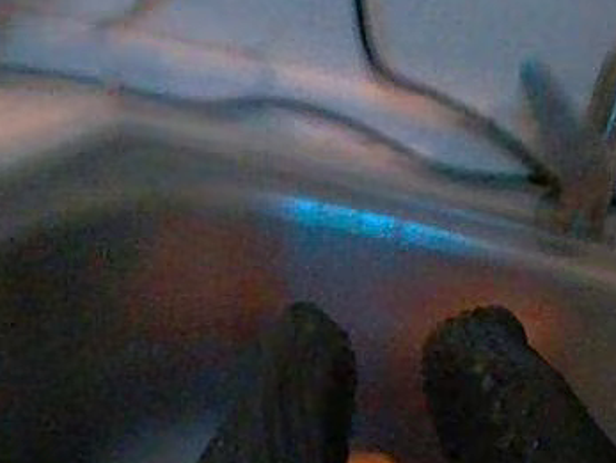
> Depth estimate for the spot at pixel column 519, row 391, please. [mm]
Roughly 75 mm
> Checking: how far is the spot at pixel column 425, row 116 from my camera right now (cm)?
Roughly 42.2 cm
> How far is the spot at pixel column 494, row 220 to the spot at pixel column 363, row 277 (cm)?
Roughly 7.5 cm
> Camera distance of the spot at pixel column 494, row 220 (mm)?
Roughly 369 mm
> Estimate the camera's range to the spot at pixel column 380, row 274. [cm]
Roughly 36.7 cm
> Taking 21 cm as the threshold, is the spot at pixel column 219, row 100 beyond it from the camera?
Yep
